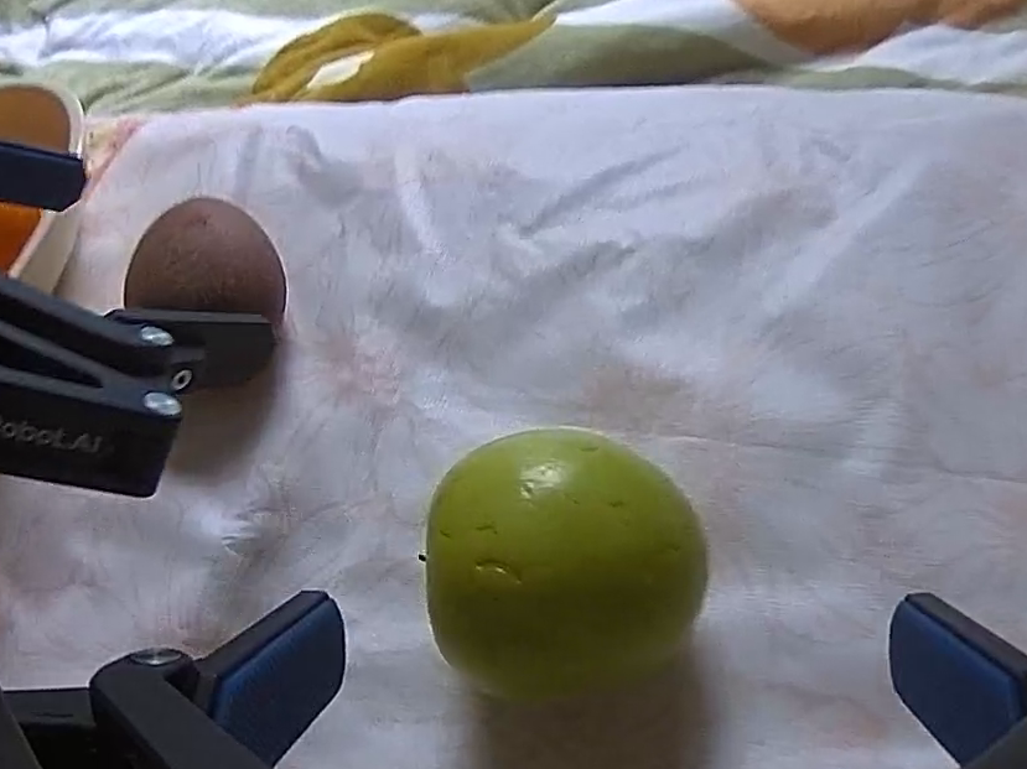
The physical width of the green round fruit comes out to 52 millimetres.
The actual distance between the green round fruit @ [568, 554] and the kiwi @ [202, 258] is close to 145 millimetres.
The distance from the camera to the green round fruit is 160 millimetres.
